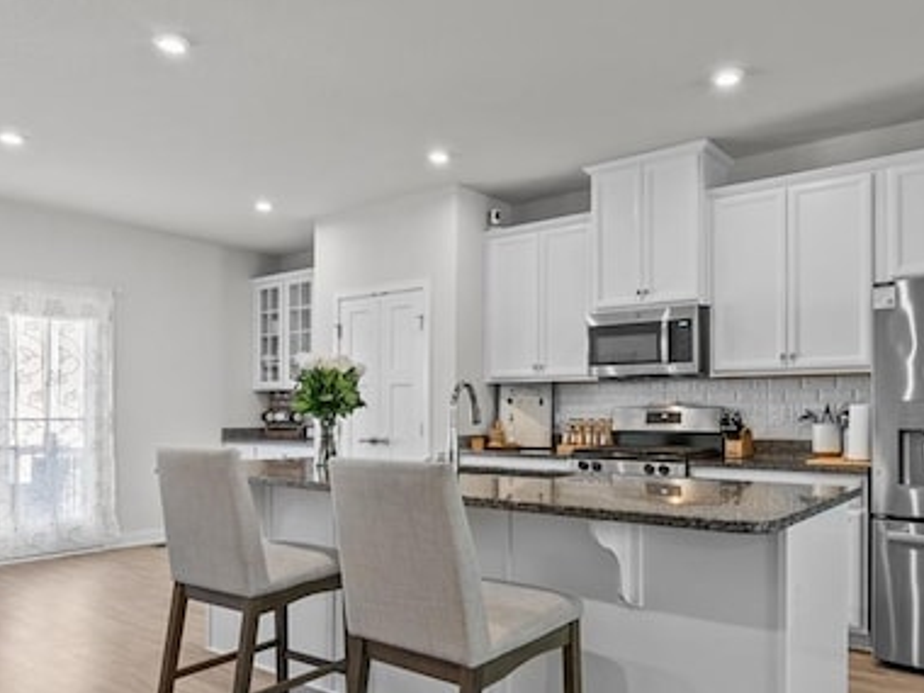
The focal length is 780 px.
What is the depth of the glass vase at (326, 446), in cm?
303.8
